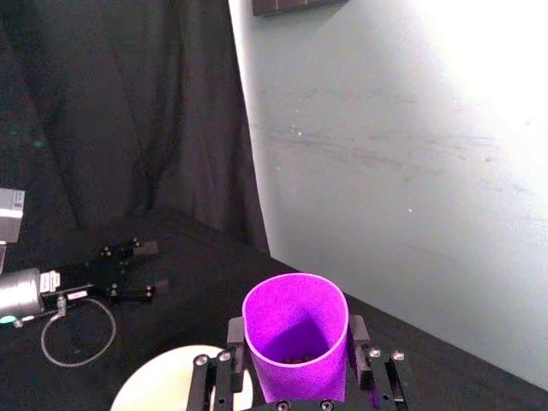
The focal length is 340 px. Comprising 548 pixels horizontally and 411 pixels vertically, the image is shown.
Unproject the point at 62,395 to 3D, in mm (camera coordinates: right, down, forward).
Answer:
(-263, 237, 418)

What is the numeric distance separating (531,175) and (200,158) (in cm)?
78.9

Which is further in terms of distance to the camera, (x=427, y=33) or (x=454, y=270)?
(x=454, y=270)

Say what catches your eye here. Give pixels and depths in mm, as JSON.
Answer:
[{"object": "mung beans", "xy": [296, 357], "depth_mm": 183}]

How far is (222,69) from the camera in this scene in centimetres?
91.4

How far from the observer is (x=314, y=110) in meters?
0.851

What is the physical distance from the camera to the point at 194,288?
60.6 centimetres

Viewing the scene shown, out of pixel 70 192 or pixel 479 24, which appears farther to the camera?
pixel 70 192

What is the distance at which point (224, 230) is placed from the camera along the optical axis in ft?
3.511

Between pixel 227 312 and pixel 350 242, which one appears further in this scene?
pixel 350 242

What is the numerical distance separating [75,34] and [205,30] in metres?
0.306

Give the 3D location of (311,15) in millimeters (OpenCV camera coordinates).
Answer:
(87, -439, 771)

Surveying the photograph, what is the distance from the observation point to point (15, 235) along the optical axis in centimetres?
34.3

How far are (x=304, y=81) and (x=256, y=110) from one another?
205 millimetres

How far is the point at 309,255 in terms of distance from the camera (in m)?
1.048

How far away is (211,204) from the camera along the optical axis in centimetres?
104.5

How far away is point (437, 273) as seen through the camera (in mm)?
760

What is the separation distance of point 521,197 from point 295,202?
0.559 meters
